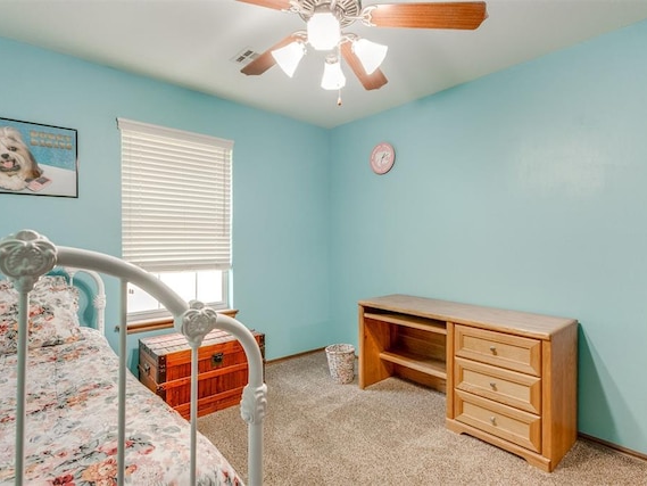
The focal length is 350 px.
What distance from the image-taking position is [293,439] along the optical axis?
6.78 ft

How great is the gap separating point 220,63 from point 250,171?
980mm

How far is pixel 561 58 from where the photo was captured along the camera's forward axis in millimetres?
2155

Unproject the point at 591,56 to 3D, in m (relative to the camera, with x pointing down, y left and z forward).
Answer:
(-1.10, -1.59, 2.04)

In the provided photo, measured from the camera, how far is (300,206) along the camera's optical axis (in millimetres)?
3535

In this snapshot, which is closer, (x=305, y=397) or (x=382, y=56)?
(x=382, y=56)

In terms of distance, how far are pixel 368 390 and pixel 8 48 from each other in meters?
3.30

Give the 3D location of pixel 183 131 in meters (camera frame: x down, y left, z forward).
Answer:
(-0.88, 1.10, 2.75)

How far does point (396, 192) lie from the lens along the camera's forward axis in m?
3.13

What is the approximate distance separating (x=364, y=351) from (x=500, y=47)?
230cm

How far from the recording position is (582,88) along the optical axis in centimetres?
208

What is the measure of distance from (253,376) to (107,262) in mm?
477

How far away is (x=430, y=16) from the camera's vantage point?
128cm

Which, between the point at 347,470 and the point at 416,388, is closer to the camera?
the point at 347,470

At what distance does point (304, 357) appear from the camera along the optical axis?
11.4 feet

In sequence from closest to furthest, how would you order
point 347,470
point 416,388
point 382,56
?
point 382,56
point 347,470
point 416,388

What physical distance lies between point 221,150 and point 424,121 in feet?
5.72

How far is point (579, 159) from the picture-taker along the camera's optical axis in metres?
2.10

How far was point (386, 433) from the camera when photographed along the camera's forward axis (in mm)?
2139

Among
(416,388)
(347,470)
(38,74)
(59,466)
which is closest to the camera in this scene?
(59,466)

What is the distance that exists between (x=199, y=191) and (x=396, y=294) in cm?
191

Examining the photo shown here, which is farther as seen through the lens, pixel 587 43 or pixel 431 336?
pixel 431 336

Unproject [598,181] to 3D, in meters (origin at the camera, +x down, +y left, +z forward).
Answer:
(-0.36, -1.61, 2.02)
